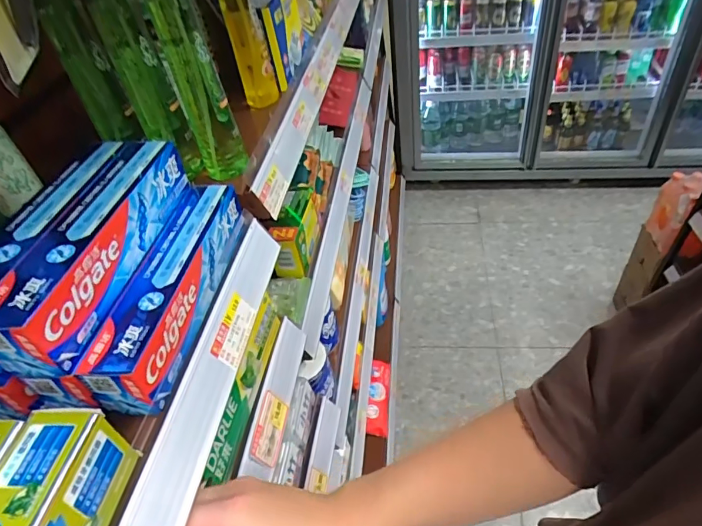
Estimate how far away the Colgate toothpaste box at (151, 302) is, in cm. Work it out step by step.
Endpoints: (236, 192), (105, 407)
True size ≈ 19.8 cm
Size in pixels = √((236 − 105)² + (407 − 192)²) = 252 px
Focal length ≈ 470 px
Depth = focal length × true size / size in pixels = 470 × 19.8 / 252 = 36.9 cm
